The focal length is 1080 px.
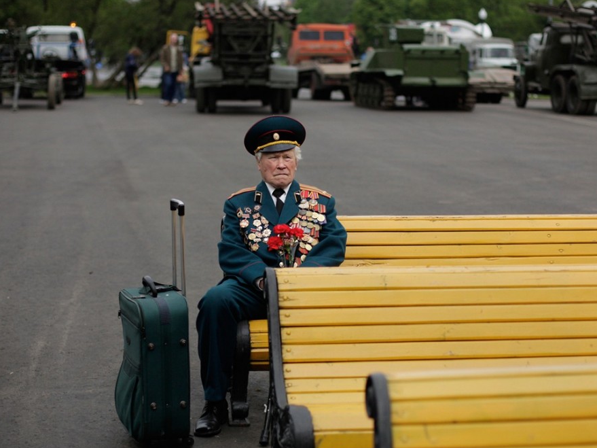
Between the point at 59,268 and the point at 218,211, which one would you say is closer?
the point at 59,268

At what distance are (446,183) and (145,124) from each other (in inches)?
459

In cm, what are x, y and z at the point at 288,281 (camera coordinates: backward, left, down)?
(-445, 4, 24)

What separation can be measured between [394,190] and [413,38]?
18127 millimetres

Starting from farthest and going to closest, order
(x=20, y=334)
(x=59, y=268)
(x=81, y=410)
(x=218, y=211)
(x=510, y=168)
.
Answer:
1. (x=510, y=168)
2. (x=218, y=211)
3. (x=59, y=268)
4. (x=20, y=334)
5. (x=81, y=410)

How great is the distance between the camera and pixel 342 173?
15.7 metres

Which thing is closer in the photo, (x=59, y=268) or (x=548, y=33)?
(x=59, y=268)

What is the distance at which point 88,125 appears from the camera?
938 inches

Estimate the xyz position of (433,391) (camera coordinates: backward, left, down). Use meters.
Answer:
(-2.95, -0.37, 0.46)

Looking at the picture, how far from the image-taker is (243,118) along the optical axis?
2703cm

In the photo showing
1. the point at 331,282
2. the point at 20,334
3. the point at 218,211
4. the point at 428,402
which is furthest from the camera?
the point at 218,211

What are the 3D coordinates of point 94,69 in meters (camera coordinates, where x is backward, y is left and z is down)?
(-49.35, 9.32, -7.05)

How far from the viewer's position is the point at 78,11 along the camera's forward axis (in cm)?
4737

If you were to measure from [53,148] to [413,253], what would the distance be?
1363 centimetres

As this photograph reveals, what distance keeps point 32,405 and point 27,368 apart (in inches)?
25.9

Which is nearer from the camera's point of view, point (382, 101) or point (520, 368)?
point (520, 368)

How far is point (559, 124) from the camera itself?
2523 cm

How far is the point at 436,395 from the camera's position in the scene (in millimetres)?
2948

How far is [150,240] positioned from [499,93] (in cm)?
2732

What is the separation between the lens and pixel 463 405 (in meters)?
2.95

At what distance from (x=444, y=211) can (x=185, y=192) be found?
3.36 meters

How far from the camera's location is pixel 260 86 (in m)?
28.3

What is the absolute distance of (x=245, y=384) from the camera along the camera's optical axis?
540 centimetres
